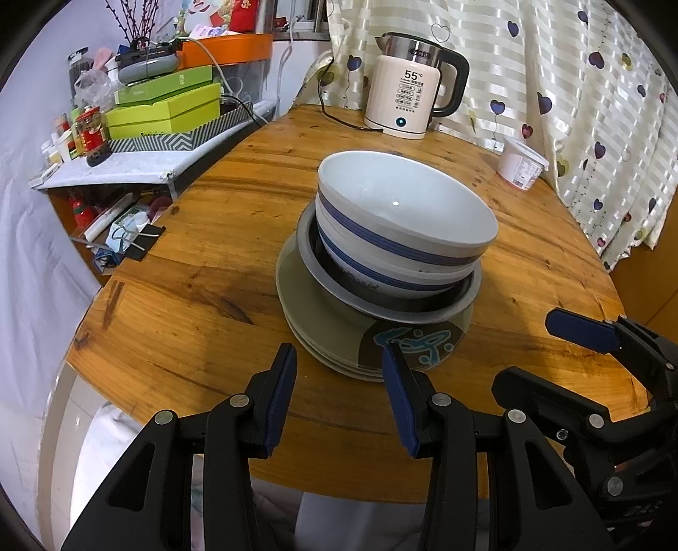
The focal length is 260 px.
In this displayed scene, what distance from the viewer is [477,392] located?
171 millimetres

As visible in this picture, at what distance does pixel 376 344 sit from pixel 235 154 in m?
0.363

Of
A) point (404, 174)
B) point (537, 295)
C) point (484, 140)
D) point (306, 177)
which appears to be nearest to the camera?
point (404, 174)

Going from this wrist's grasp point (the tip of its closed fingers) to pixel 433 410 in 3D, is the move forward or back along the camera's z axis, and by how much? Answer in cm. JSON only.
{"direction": "back", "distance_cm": 5.8}

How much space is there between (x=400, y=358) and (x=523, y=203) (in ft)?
1.599

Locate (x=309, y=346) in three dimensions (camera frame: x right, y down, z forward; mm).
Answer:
(-17, 39, 160)

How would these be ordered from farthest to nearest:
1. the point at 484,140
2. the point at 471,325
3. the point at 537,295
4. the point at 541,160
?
the point at 484,140, the point at 541,160, the point at 537,295, the point at 471,325

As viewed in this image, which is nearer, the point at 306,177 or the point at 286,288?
the point at 286,288

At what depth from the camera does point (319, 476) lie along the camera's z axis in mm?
129

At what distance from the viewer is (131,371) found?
0.479 feet

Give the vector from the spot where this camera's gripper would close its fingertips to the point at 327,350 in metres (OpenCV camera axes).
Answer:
(-0.005, 0.004, 0.017)

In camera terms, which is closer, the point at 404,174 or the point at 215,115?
the point at 404,174

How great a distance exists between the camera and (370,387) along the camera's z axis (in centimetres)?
16.9

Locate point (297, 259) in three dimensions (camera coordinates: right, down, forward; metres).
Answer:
(-0.028, -0.018, 0.184)

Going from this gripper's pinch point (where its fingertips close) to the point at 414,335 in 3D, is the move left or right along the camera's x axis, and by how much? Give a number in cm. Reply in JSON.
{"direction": "right", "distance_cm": 5.2}

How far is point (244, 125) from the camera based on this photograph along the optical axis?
0.489 m

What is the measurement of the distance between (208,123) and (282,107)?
0.355 m

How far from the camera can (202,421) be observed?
0.072 metres

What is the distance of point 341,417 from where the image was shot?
0.506ft

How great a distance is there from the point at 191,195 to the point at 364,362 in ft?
0.949

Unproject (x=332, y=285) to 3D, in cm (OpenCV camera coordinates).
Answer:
(-0.2, 0.1, 13.7)

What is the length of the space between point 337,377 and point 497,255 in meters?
0.246

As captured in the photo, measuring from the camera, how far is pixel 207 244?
0.763ft

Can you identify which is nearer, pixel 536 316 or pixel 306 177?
pixel 536 316

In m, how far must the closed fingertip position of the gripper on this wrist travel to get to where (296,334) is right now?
0.043

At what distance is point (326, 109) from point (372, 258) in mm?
632

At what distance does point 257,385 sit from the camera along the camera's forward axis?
90 millimetres
